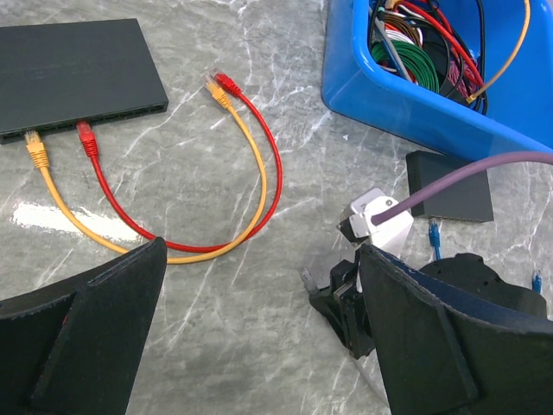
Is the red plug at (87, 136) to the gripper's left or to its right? left
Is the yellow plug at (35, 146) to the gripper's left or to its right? left
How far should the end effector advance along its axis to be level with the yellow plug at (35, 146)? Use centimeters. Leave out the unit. 15.6
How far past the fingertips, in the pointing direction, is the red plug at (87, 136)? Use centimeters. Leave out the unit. 18.1
